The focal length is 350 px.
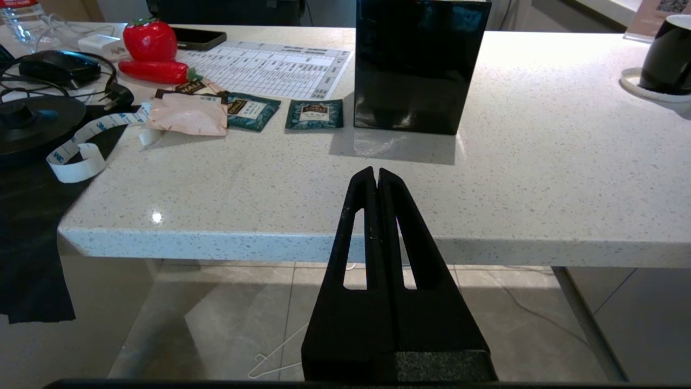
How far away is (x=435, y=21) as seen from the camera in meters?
0.356

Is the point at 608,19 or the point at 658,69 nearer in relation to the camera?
the point at 658,69

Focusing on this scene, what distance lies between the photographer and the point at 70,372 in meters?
0.910

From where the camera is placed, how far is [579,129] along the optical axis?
0.462 metres

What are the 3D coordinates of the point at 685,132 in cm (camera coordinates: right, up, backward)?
(45.0, 9.0, -46.0)

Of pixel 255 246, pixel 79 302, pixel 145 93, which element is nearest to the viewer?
pixel 255 246

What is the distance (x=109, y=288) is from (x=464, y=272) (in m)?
1.184

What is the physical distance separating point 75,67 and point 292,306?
91.3cm

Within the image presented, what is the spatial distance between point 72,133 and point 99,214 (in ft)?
0.475

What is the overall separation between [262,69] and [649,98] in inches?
24.22

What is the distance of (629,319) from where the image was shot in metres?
0.948

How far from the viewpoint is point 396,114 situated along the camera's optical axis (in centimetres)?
43.2

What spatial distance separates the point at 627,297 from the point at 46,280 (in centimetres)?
124.4

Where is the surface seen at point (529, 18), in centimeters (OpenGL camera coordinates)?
(78.9, 77.8, -148.6)

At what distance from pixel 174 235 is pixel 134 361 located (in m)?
1.012

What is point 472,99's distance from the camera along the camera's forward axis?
52.0 cm

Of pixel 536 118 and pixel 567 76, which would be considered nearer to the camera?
pixel 536 118

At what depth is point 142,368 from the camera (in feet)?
3.462

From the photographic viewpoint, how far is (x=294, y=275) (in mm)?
1294

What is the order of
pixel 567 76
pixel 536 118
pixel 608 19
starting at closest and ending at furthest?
pixel 536 118 < pixel 567 76 < pixel 608 19

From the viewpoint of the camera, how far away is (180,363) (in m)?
1.065

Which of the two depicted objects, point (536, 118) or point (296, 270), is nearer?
point (536, 118)

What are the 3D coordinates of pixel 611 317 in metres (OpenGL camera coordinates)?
(0.776, -0.341, -1.013)
